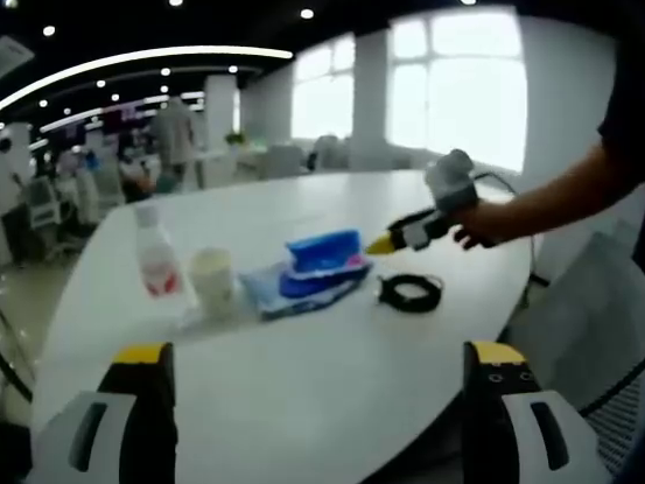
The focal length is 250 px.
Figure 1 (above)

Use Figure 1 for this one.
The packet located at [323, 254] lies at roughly 0.428 meters from the camera.
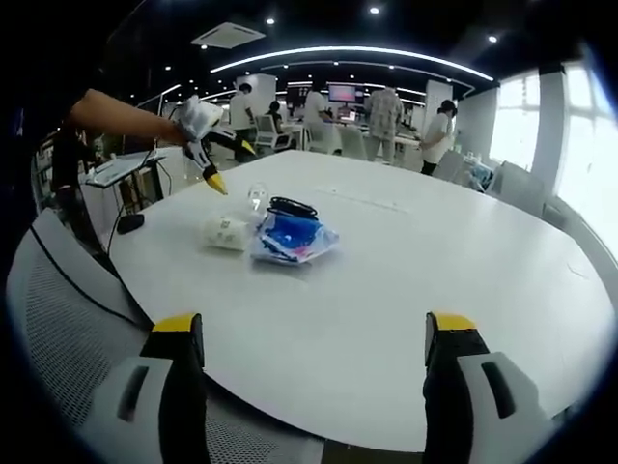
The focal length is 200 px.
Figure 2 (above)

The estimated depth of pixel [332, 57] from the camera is 3.821 meters.
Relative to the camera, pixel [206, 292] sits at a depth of 0.276 meters.
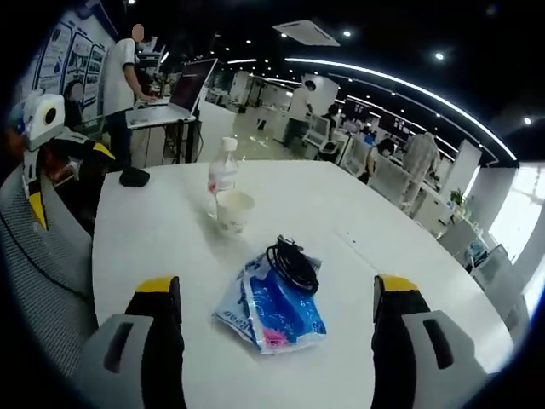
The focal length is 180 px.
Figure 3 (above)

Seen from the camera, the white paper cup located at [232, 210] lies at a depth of 0.300 meters.
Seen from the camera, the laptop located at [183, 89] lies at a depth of 0.600 meters.
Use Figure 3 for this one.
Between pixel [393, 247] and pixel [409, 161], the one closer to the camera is pixel [393, 247].
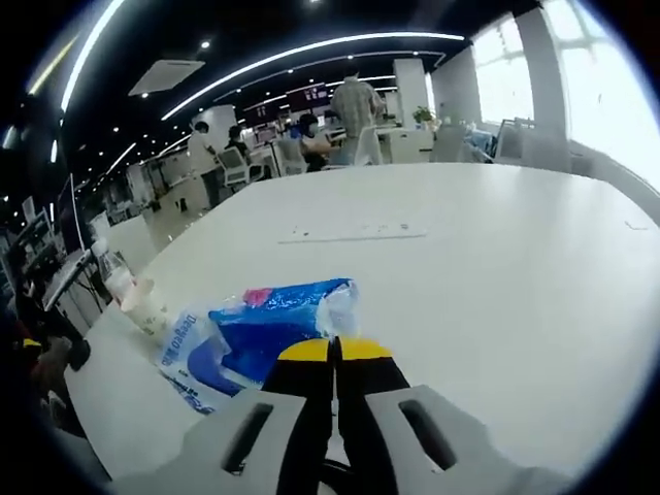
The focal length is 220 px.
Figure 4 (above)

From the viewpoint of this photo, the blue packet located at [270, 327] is 0.124 meters away.
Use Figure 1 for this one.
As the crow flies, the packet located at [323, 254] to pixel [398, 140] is 2.867 meters.
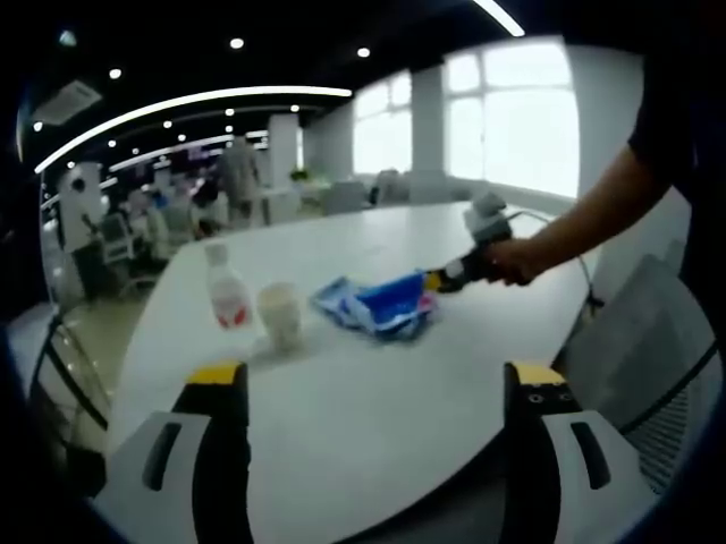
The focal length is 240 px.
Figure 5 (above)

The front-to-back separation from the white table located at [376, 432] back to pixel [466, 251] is 0.531 meters.
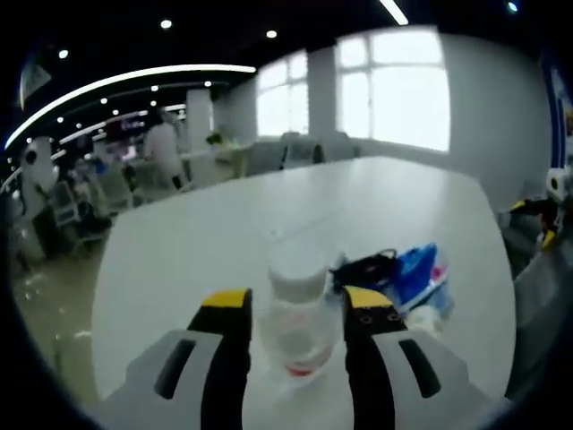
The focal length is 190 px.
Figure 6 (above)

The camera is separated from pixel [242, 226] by 0.498 meters.
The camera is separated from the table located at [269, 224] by 0.509 meters.
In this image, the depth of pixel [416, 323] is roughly 0.158 meters.
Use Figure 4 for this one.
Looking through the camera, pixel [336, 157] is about 2.309 meters away.
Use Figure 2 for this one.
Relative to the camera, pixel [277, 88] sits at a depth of 5.097 meters.
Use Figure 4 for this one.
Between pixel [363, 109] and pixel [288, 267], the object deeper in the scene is pixel [363, 109].
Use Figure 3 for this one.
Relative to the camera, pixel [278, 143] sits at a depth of 4.146 meters.
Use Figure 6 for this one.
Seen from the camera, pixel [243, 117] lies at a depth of 4.647 meters.
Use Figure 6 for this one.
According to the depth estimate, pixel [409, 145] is 2.034 meters from the camera.
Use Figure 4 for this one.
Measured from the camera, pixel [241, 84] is 3.994 meters away.
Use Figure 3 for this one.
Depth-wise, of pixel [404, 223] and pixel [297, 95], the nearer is pixel [404, 223].
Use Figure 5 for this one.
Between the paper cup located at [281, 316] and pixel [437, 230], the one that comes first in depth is the paper cup located at [281, 316].
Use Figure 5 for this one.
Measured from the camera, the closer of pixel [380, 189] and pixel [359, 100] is pixel [380, 189].
